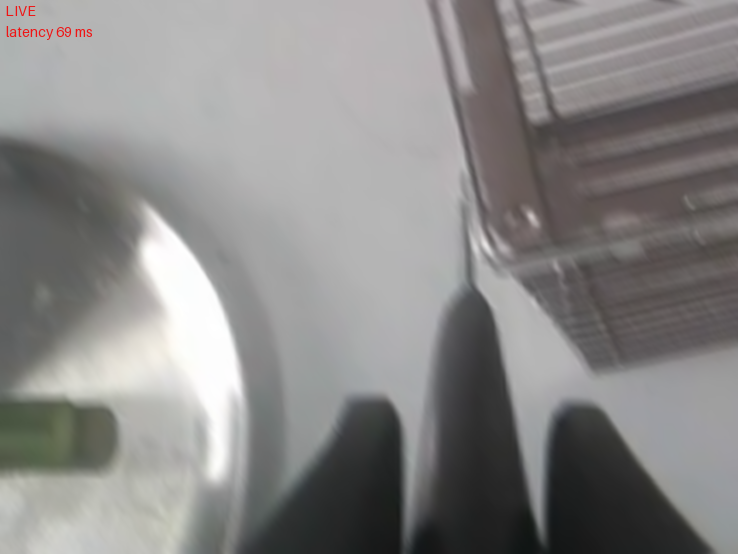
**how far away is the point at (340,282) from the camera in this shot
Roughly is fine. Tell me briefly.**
Looks like 433 millimetres.

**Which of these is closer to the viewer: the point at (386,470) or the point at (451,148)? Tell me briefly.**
Closer: the point at (386,470)

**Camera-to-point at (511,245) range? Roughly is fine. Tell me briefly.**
223 millimetres from the camera.

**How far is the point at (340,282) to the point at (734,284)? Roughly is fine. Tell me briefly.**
Just about 177 millimetres.

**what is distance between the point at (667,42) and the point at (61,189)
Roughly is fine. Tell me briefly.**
~261 millimetres

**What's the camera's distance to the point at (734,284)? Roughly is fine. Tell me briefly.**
About 298 millimetres from the camera.

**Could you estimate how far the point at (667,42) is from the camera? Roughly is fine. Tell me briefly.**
I'd estimate 431 millimetres.

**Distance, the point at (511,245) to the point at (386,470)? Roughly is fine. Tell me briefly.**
They're about 126 millimetres apart.

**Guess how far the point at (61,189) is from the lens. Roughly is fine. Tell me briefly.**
The point at (61,189) sits about 464 millimetres away.

